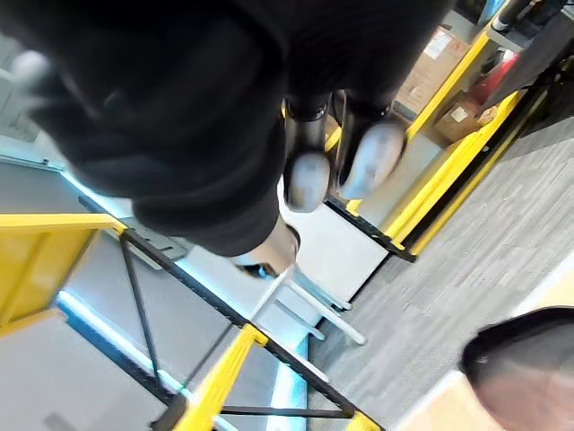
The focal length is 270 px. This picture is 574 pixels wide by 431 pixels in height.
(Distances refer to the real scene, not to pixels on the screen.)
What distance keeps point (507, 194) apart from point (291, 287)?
1.211 metres

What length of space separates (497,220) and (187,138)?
1622 mm

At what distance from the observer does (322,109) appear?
0.091m

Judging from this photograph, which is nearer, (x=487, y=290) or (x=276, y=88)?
(x=276, y=88)

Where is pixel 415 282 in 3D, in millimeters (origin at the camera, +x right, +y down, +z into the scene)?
(809, 334, 1588)

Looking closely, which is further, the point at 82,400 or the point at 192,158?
the point at 82,400

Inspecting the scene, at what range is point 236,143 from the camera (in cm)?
7.1

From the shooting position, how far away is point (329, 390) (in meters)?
0.886

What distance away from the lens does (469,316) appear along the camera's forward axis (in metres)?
1.037

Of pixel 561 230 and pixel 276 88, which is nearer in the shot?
pixel 276 88

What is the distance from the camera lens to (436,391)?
1.151 feet

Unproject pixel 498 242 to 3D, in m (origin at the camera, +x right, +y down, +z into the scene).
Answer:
(0.958, 0.077, 1.174)

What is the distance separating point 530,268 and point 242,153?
49.10 inches

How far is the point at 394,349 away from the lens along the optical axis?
52.73 inches

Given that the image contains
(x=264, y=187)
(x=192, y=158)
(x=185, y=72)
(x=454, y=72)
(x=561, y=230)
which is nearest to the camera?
(x=185, y=72)

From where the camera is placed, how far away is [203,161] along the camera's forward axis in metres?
0.076

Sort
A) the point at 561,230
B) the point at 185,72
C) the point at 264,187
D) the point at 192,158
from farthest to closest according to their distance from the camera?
1. the point at 561,230
2. the point at 264,187
3. the point at 192,158
4. the point at 185,72

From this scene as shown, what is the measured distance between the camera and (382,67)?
6.1 cm

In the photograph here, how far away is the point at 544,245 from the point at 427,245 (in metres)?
0.843

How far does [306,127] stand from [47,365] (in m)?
1.529

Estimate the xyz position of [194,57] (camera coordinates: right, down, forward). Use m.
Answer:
(-0.014, -0.029, 0.047)

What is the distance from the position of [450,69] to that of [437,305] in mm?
1410

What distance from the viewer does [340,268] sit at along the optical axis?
213.3 centimetres
